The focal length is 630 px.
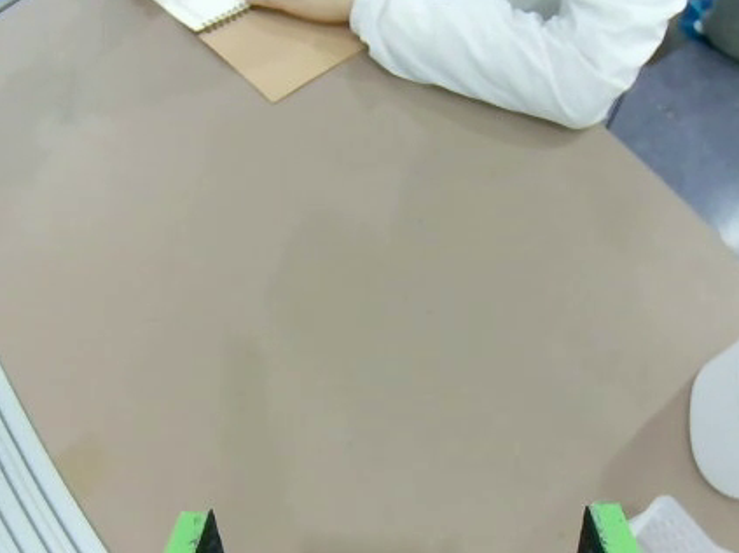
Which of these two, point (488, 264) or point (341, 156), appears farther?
point (341, 156)

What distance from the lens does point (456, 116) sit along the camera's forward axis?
1.995 ft

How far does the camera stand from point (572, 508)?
446 mm

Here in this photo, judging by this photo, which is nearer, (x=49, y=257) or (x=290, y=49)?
(x=49, y=257)

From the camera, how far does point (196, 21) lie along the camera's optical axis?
0.658m

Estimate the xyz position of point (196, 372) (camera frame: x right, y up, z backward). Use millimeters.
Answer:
(-139, -74, -491)

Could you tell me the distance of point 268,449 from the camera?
0.465m

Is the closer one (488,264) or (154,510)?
(154,510)

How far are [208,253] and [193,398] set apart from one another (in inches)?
5.02

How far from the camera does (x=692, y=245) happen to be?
554mm

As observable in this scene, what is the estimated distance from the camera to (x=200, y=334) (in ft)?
1.655

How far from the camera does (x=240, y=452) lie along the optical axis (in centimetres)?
46.3

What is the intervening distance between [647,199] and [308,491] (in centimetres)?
41.3

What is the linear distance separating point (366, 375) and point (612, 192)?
296 mm

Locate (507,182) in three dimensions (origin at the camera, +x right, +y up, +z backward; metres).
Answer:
(0.126, 0.089, -0.575)

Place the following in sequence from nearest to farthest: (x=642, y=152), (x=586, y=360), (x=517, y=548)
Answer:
1. (x=517, y=548)
2. (x=586, y=360)
3. (x=642, y=152)

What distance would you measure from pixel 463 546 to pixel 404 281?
21.9 centimetres

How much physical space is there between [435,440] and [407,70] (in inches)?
14.08

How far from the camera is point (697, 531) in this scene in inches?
14.59

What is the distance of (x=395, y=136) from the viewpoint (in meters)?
0.594

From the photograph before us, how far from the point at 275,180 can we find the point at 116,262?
16.0 cm

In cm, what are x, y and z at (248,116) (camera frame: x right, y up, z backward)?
(-11.8, 15.8, -60.4)

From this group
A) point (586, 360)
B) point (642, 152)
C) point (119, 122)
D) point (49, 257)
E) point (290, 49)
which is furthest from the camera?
point (642, 152)
